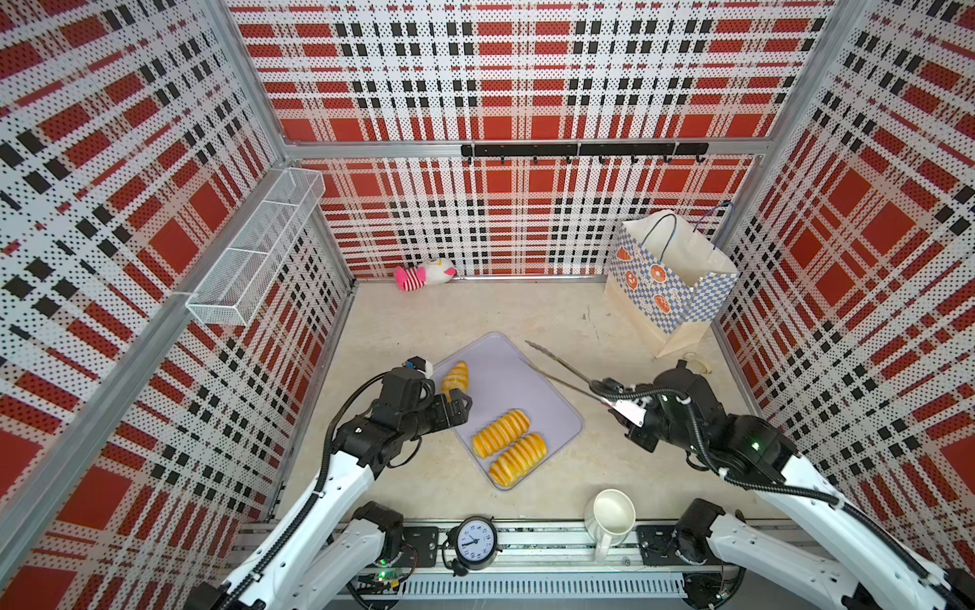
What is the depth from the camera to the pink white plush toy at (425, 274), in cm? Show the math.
Real size ~ 18.7 cm
Opposite edges: (395, 281), (455, 268)
Size in pixels = sqrt((455 - 395)**2 + (281 - 268)**2) = 61 px
Focal length ~ 370 px
Depth = focal length * real size / size in pixels = 370 * 18.7 / 61 = 113.4 cm
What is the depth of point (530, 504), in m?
0.806
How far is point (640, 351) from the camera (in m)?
1.052
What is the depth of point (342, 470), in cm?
50.1
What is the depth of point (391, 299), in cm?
118.4
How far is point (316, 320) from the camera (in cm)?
109.0
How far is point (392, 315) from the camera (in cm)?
116.4
